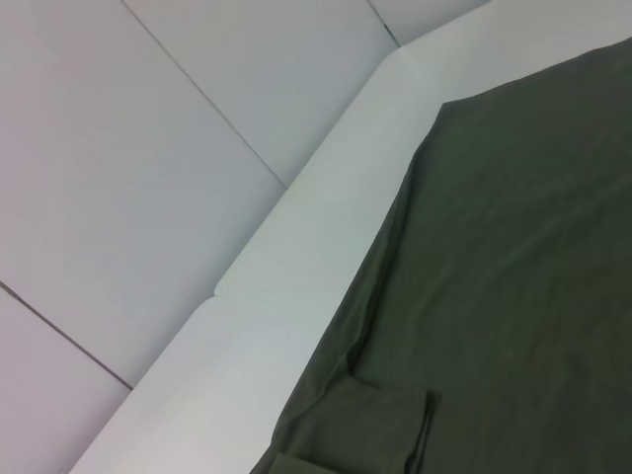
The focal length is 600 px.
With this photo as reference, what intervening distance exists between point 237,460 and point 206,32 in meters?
0.64

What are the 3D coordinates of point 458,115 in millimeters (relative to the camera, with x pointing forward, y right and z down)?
(712, 163, -148)

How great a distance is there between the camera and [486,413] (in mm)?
367

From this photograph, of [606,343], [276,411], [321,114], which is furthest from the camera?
[321,114]

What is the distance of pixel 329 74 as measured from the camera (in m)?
1.05

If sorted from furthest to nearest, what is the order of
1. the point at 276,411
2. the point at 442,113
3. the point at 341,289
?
the point at 442,113, the point at 341,289, the point at 276,411

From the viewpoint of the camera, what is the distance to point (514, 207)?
505 millimetres

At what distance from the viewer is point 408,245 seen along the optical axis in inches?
22.61

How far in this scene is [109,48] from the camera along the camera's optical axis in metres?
0.81

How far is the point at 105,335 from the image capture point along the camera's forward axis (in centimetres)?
78.4

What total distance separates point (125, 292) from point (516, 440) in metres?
0.60

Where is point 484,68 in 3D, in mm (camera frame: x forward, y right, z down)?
(779, 211, -221)

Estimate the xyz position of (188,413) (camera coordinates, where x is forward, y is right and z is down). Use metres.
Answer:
(0.633, -0.140, 0.183)

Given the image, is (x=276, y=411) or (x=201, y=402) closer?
(x=276, y=411)

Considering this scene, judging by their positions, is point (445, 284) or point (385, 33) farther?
point (385, 33)

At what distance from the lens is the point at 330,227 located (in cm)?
73.7

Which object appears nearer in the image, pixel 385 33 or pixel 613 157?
pixel 613 157

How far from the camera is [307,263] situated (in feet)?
2.32

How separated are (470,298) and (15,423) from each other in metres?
0.57

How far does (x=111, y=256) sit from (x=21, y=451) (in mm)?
255

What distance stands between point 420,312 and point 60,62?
1.881ft

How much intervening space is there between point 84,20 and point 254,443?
0.59m

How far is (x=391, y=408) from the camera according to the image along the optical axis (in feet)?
1.38
